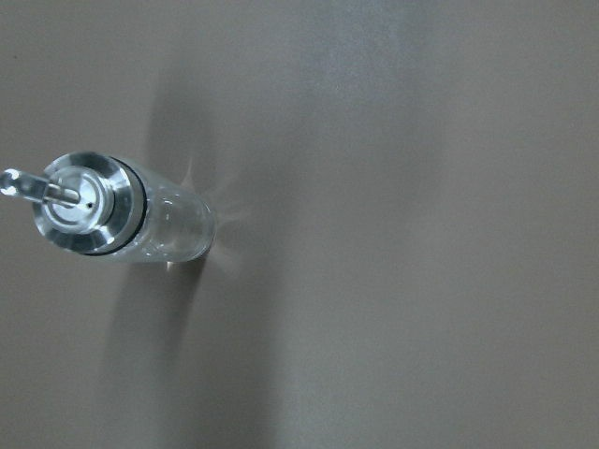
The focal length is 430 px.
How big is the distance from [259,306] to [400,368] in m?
0.13

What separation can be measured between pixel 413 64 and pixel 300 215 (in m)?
0.17

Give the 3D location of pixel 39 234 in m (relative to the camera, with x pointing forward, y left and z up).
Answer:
(0.380, 0.230, -0.010)

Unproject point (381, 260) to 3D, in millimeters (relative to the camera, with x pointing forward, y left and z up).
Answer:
(376, -70, -32)

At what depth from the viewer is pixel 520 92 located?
0.38 metres

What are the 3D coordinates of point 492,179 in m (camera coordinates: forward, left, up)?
(0.378, -0.168, 0.038)

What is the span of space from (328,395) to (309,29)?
321mm

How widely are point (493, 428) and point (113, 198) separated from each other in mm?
355

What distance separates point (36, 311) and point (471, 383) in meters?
0.38

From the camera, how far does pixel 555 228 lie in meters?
0.38

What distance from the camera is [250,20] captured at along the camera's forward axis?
0.39m

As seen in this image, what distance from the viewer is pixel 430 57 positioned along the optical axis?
0.38 meters

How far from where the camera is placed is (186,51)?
0.39 m

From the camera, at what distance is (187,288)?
0.38 metres

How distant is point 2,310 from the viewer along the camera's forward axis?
1.240 ft

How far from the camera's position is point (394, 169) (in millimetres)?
379

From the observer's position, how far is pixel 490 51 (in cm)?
38.2

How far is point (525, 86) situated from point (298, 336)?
29.6 cm
